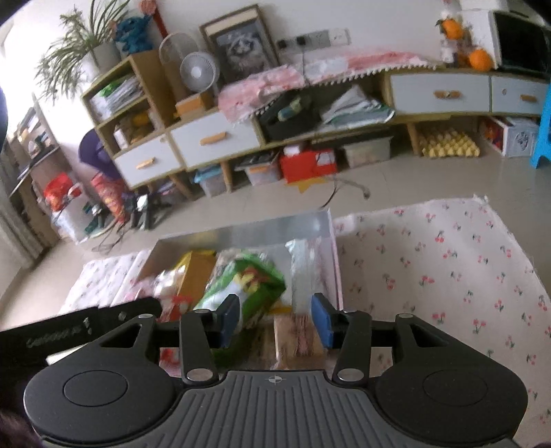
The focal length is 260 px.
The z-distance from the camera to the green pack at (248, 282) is 20.6 cm.
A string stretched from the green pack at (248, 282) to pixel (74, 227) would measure 185.0 cm.
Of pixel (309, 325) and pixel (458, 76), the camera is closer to pixel (309, 325).
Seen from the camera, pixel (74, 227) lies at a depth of 140.9 cm.
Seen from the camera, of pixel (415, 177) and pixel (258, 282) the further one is pixel (415, 177).
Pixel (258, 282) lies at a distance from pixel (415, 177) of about 90.0 cm.
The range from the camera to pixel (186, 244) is 35.4 cm.
